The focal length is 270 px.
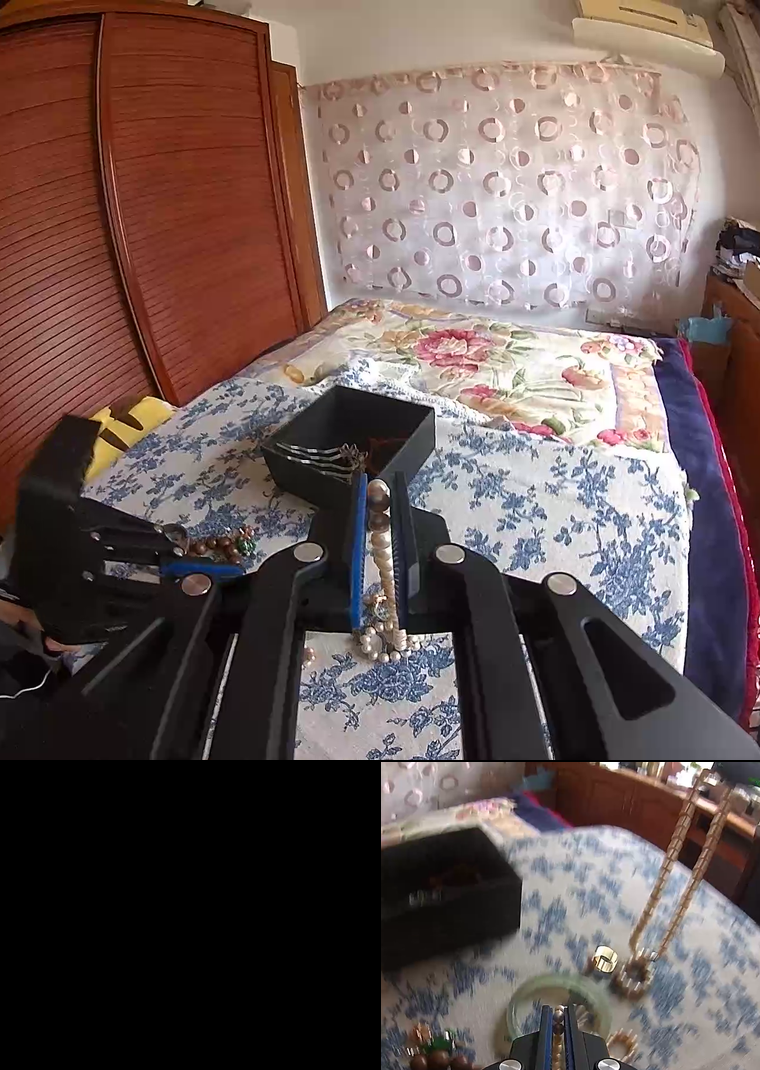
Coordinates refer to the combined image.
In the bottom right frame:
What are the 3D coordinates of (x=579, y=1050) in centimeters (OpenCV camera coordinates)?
(0.3, 4.6, 8.5)

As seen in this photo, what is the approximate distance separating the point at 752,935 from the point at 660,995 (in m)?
0.199

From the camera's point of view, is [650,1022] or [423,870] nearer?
[650,1022]

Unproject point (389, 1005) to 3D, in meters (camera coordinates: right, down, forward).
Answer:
(-0.133, 0.062, 0.158)

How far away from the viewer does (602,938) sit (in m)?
0.248

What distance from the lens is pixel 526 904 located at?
0.885ft

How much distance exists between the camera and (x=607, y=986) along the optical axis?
0.677ft

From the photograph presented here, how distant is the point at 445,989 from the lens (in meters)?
0.180

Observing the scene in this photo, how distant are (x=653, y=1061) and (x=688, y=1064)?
1.17 inches

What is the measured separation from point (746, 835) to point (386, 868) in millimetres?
1265

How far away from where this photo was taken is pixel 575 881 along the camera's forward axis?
31.7cm

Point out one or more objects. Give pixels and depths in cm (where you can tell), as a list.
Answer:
- black box (441, 898): 17.3 cm
- pearl necklace (686, 859)
- small gold ring (605, 958)
- pale green bangle (559, 1003)

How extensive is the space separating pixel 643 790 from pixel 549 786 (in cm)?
75.5

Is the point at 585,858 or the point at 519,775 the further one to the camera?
the point at 519,775

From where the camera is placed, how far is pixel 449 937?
0.195 m

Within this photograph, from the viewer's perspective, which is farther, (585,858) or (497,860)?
(585,858)

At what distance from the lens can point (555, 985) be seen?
199 mm

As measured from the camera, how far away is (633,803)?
1.410 metres
